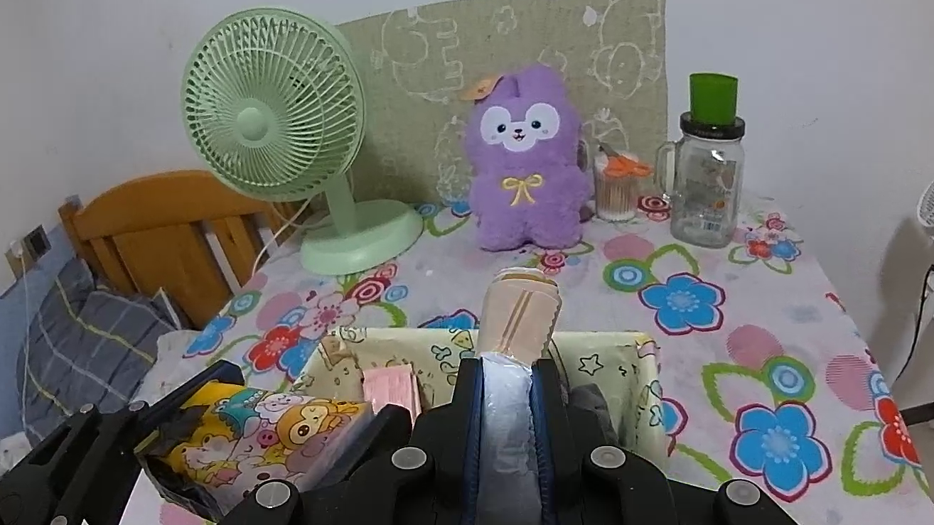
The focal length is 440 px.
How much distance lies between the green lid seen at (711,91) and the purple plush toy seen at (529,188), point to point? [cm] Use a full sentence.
Going straight from the green lid seen at (711,91) to the purple plush toy seen at (529,188) covers 22.1 cm.
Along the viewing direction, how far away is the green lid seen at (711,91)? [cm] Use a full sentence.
The green lid seen at (711,91) is at a depth of 38.0 cm.
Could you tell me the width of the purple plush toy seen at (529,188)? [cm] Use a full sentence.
The estimated width of the purple plush toy seen at (529,188) is 12.1 cm.
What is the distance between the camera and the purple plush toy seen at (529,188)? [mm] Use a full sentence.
Along the camera's viewing axis, the purple plush toy seen at (529,188) is 472 mm out.
